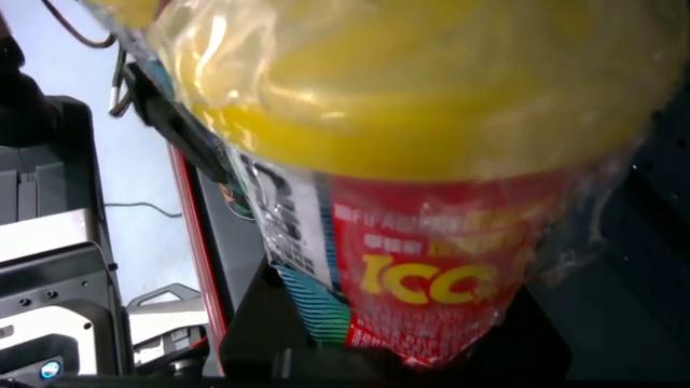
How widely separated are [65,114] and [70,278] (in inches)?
9.19

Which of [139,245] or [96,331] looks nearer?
[96,331]

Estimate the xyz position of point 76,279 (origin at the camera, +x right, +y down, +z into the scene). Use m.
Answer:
(-0.316, 0.103, 0.411)

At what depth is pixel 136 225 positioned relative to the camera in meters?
1.150

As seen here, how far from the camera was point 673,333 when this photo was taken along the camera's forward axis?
220 mm

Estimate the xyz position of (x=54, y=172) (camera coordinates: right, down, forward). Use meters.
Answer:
(-0.369, -0.025, 0.444)

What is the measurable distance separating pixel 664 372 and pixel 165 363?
101.1cm

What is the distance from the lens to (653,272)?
22.1 centimetres

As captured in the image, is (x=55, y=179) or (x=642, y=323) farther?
(x=55, y=179)

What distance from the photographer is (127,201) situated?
1.172 metres

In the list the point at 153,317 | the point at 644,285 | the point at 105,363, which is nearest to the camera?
the point at 644,285

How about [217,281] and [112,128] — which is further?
[112,128]

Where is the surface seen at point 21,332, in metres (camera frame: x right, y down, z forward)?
(-0.338, 0.147, 0.365)

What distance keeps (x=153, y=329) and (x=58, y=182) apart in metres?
0.725

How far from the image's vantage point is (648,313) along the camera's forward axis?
229 millimetres

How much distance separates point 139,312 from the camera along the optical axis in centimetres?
102.6

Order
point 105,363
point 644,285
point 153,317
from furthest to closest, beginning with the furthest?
point 153,317 → point 105,363 → point 644,285

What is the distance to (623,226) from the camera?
0.231m

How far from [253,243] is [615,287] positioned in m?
0.265

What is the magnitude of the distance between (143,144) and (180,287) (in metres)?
0.554

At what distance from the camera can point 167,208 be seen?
3.790ft

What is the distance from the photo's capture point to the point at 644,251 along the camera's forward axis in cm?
22.3

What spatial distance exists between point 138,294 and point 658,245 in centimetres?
119.9
